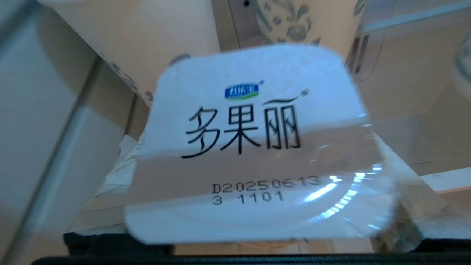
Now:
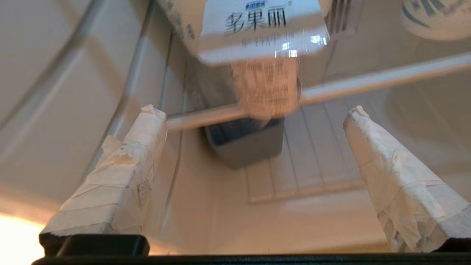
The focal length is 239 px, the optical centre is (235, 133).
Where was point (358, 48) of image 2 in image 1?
[372, 89]
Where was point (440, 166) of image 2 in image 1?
out of view
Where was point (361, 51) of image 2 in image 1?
[375, 93]
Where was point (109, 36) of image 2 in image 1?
out of view
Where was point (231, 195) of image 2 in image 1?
out of view
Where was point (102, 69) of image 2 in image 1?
out of view
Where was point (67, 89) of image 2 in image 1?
out of view
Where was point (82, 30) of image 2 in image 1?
out of view
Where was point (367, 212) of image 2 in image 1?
out of view
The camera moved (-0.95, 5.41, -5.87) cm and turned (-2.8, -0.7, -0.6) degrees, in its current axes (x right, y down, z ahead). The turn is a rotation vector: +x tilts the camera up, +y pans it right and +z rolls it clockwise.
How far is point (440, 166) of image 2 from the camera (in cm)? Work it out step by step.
Match in image 1: out of view, so can't triangulate
Estimated depth ≈ 26.5 cm
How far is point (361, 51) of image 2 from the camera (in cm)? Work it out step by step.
Match in image 1: (375, 93)
Lens distortion: small
Corrected for the turn = (375, 93) rotated by (2.8, 0.7, 0.6) degrees = (381, 82)
Parallax in y = 82 - 51 = 31 px
Pixels from centre = 82 - 133 = -51 px
Depth = (focal length · move down - pixels from centre · move ahead) / parallax = (239 · 5.41 - (-51) · (-5.87)) / 31 = (1292.99 - 299.37) / 31 = 993.62 / 31 = 32.1 cm
